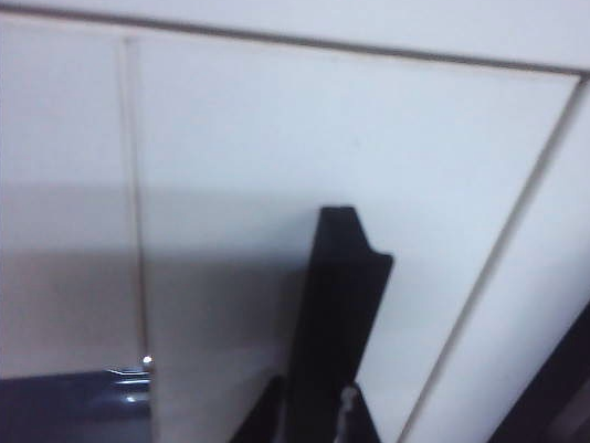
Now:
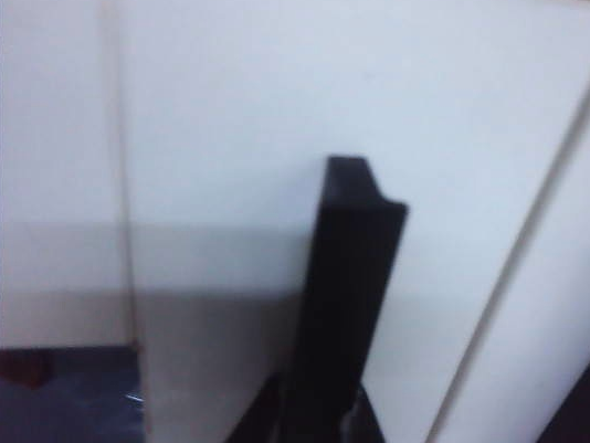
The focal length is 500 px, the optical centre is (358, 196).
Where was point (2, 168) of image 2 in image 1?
out of view
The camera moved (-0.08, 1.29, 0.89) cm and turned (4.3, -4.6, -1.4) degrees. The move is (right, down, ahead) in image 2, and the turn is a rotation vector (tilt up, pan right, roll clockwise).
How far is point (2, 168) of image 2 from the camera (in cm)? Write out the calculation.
In image 1: out of view, so can't triangulate
Estimated depth ≈ 7.5 cm
